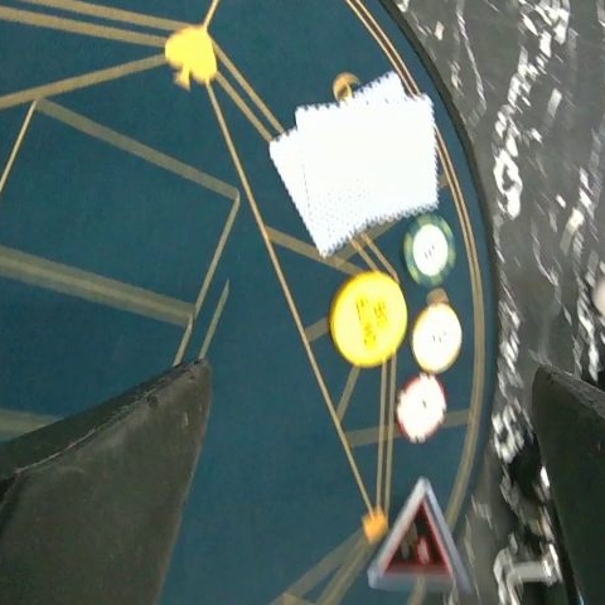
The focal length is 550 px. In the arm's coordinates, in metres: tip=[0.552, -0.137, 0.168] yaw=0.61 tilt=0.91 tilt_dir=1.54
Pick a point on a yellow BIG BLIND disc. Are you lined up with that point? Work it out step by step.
Yellow BIG BLIND disc: at (369, 314)
Going straight down, the gripper lands at: (196, 302)
Error right in the picture ~ 0.098 m
Error up in the picture ~ -0.017 m
Picture right, in the arm's axes = (cos(yaw), sin(yaw)) = (cos(0.61), sin(0.61)) = (0.820, 0.573)
Picture up, in the arm's axes = (-sin(yaw), cos(yaw)) = (-0.573, 0.820)
Move = error right * picture right + error up * picture up = 0.098 * (0.820, 0.573) + (-0.017) * (-0.573, 0.820) = (0.090, 0.042) m
New position = tip + move = (0.552, -0.137) + (0.090, 0.042) = (0.642, -0.095) m
Distance to move = sqrt(0.090**2 + 0.042**2) = 0.099 m
Lined up (within 0.02 m)? 0.099 >= 0.02, so no
